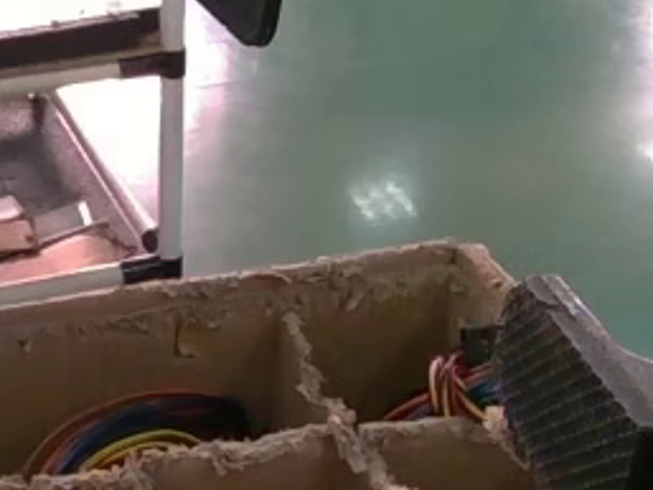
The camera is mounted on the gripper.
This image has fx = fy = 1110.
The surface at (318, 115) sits 2.927 meters from the camera.
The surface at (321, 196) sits 2.596 meters from the camera.
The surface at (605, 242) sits 2.513 meters from the camera.
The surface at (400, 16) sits 3.542 meters from the camera.
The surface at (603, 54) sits 3.353 meters from the camera.
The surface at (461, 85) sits 3.132 meters from the camera.
